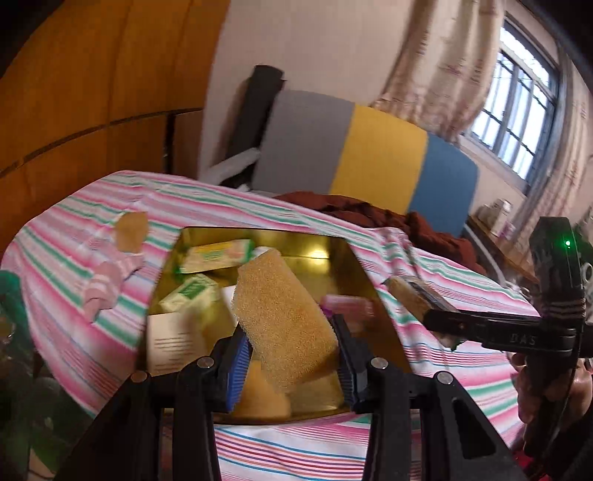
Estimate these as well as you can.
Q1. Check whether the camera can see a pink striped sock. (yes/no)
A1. Yes

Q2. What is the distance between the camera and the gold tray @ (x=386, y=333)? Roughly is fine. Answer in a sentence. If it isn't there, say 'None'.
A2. Its depth is about 0.25 m.

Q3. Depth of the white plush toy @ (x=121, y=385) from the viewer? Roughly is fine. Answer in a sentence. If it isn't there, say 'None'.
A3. None

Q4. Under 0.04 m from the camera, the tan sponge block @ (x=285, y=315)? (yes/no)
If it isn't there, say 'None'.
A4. No

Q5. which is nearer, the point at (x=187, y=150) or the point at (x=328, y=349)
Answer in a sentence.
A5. The point at (x=328, y=349) is nearer the lens.

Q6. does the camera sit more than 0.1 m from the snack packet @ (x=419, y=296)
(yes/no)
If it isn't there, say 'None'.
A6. Yes

